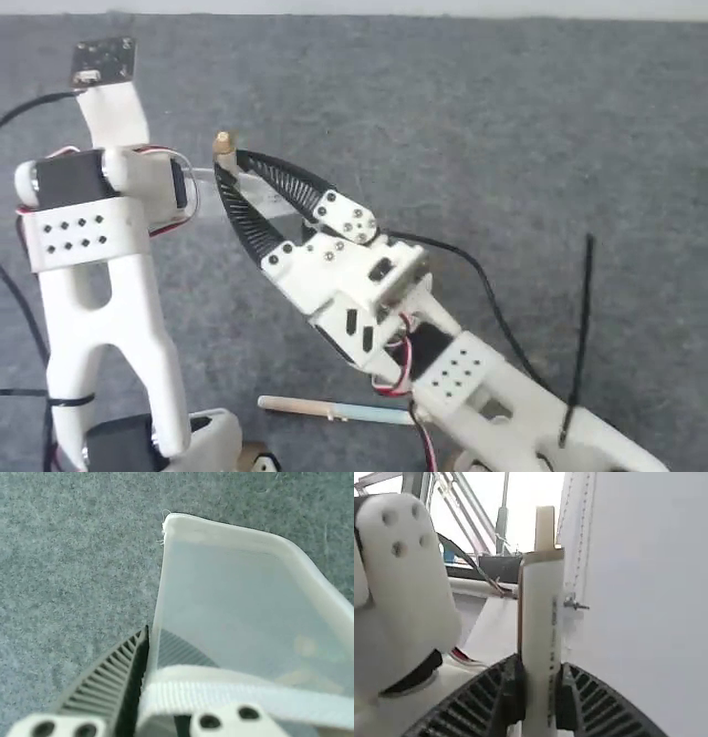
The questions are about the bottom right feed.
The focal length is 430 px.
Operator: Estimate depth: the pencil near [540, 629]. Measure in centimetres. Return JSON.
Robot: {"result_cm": 12}
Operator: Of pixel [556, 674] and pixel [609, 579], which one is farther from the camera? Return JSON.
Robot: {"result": "pixel [609, 579]"}
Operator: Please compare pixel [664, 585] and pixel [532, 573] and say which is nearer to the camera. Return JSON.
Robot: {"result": "pixel [532, 573]"}
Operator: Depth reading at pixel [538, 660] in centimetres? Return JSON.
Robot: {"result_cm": 12}
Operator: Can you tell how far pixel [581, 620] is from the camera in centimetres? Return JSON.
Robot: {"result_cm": 59}
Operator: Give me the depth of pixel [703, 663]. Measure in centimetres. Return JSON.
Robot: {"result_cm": 45}
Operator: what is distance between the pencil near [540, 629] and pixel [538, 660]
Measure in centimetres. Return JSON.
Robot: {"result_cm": 1}
